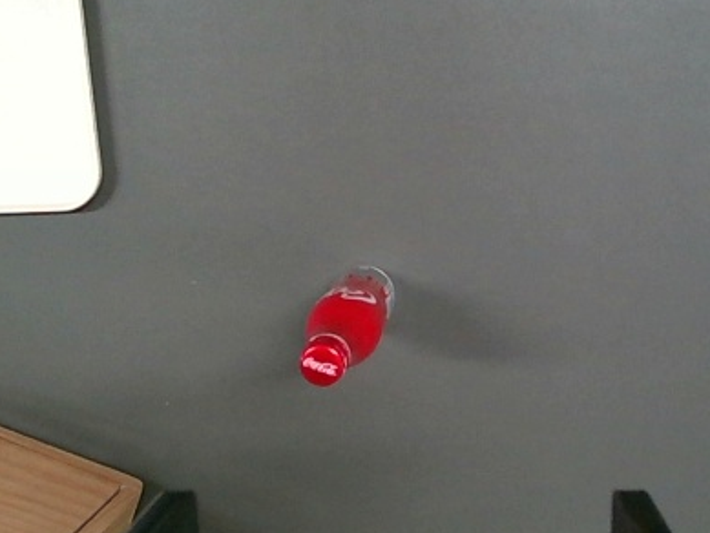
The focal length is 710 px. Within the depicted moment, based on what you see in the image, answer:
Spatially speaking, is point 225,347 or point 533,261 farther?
point 225,347

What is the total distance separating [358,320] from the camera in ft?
1.570

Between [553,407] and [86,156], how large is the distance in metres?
0.459

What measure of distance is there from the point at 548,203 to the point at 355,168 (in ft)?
0.544

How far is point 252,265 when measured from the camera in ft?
2.048

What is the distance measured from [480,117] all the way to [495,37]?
0.215ft

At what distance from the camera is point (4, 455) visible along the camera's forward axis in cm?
64.6

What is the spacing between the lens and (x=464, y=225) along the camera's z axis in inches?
23.37

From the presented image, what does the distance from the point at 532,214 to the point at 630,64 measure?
0.146m

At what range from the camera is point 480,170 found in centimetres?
58.4

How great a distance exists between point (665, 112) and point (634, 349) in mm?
205

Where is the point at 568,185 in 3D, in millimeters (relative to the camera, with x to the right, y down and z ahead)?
(180, -69, 576)

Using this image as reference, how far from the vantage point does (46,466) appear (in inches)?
25.71

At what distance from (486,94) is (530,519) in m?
0.384

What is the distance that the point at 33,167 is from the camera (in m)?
0.634

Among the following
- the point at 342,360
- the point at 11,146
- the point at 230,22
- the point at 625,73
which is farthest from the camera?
the point at 11,146

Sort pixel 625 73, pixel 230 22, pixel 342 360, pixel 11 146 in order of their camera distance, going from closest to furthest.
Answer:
pixel 342 360 < pixel 625 73 < pixel 230 22 < pixel 11 146

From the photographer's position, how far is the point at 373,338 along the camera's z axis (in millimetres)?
498

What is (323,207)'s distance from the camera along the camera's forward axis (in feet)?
1.991

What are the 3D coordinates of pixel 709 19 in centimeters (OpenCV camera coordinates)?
(28.7, -20.2, 53.8)

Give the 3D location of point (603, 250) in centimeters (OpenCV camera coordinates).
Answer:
(21.2, -1.3, 58.2)

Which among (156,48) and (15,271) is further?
(15,271)

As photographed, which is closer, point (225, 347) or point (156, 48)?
point (156, 48)
